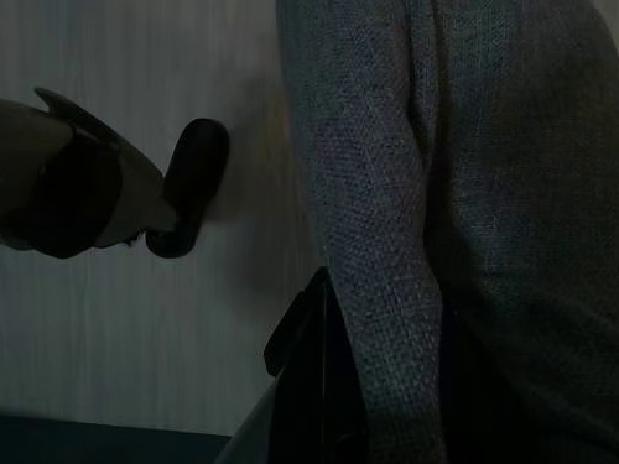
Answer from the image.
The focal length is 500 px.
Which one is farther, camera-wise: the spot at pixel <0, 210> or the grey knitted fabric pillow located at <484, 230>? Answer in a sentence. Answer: Depth comparison of the spot at pixel <0, 210> and the grey knitted fabric pillow located at <484, 230>: the farther is the spot at pixel <0, 210>.
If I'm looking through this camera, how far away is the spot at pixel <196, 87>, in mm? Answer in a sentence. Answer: The distance between the lens and the spot at pixel <196, 87> is 632 mm.
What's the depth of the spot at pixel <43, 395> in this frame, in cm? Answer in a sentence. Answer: The distance from the camera to the spot at pixel <43, 395> is 71.8 cm.
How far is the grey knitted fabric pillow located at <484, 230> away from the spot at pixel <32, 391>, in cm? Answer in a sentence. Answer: A straight line from the grey knitted fabric pillow located at <484, 230> to the spot at pixel <32, 391> would be 77.3 cm long.
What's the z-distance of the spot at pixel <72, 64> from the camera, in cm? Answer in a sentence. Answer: Measured from the camera, the spot at pixel <72, 64> is 65.4 cm away.
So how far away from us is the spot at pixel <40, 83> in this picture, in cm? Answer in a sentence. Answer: The spot at pixel <40, 83> lies at roughly 66.4 cm from the camera.
